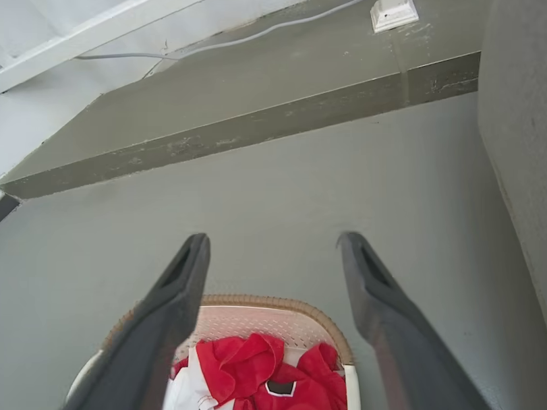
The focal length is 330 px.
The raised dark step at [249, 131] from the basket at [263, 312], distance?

approx. 387 millimetres

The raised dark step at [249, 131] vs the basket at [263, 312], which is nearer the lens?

the basket

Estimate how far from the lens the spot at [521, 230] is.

approx. 294 millimetres

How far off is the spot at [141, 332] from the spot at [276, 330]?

approx. 330 millimetres

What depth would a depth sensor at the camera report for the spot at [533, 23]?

approx. 230 millimetres

